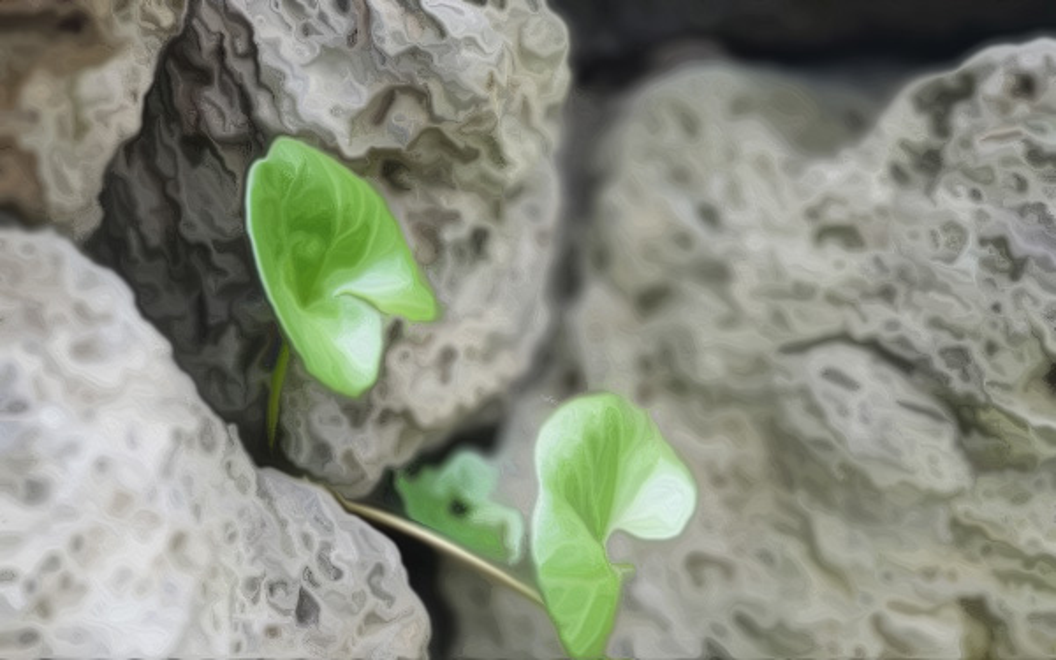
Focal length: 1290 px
A string stretched from the plant stem near (440,546) to the surface at (7,51) would measure 10.0 centimetres.
The plant sprout near (328,264) appears at a camera distance of 18.9 centimetres.
Measured from the camera, the closer of the surface at (7,51) and the surface at (921,324) is the surface at (7,51).
Seen from the camera, the surface at (963,564) lies at a depth of 21.2 centimetres.
Along the camera's viewing axis, the plant stem near (440,546) is 21.0 centimetres out.
